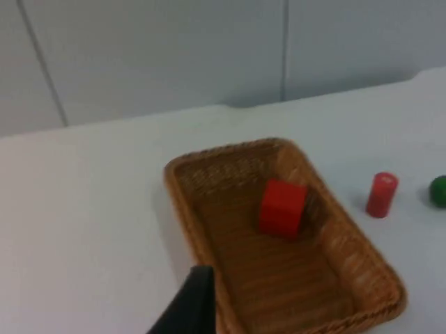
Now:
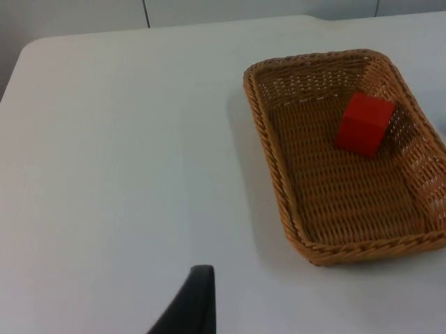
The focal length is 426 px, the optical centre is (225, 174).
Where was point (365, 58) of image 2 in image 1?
[275, 145]
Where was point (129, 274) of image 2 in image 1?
out of view
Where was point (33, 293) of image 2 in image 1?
out of view
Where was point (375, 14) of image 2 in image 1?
[281, 99]
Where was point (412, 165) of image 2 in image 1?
[331, 245]
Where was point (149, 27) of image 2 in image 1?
[67, 126]
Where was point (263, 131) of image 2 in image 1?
[186, 227]
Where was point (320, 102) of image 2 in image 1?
[240, 188]
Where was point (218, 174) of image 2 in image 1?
[146, 274]
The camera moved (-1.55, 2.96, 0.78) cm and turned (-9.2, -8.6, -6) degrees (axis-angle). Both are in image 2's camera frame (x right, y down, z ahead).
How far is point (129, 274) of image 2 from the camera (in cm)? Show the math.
Match in image 1: out of view, so can't triangulate
Estimated depth ≈ 44.3 cm
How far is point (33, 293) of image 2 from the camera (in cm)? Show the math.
Match in image 1: out of view, so can't triangulate
Estimated depth ≈ 43.4 cm
